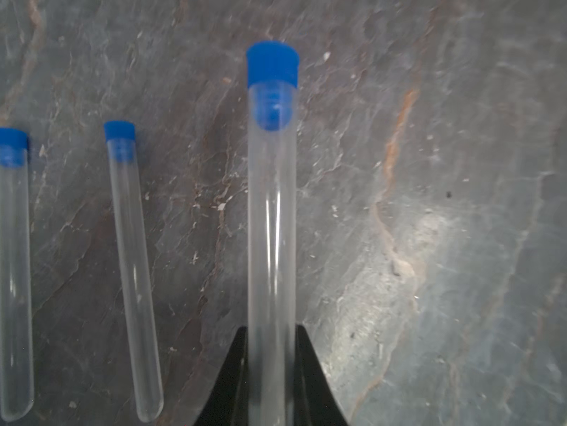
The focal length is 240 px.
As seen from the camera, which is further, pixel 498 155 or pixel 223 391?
pixel 498 155

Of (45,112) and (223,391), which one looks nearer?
(223,391)

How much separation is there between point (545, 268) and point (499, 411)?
77 millimetres

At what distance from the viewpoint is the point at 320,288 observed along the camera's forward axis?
139 mm

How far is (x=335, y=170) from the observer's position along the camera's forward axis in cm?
14.4

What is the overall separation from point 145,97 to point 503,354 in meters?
0.252

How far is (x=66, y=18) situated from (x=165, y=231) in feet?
0.510

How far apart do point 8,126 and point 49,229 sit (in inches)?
2.87

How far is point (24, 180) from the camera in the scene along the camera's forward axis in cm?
14.2

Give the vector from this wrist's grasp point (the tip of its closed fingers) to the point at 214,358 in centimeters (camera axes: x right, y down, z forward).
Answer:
(-3.4, 3.1, 4.1)

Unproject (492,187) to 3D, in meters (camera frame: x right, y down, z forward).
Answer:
(0.119, -0.014, 0.143)

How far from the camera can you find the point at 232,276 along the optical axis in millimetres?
140

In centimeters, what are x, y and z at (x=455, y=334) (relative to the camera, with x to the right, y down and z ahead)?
(9.4, 6.2, 13.8)

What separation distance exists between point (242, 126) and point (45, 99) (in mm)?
135

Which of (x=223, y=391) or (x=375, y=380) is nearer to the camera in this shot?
(x=223, y=391)

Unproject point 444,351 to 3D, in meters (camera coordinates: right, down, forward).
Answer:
(0.087, 0.071, 0.138)

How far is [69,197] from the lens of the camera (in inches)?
5.63

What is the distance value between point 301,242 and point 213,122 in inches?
3.47

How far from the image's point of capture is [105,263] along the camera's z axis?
141mm

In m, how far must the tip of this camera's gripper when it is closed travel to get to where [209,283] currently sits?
0.059

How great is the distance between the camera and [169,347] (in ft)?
0.452

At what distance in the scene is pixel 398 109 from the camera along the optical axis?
146 mm

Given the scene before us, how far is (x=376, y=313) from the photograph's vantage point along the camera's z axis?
13.9cm

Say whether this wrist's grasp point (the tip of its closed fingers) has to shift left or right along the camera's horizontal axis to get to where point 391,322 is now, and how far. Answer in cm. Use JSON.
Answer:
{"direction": "right", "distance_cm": 6.6}

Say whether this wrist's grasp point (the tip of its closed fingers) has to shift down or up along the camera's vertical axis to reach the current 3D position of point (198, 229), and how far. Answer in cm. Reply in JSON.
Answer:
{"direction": "up", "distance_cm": 3.9}
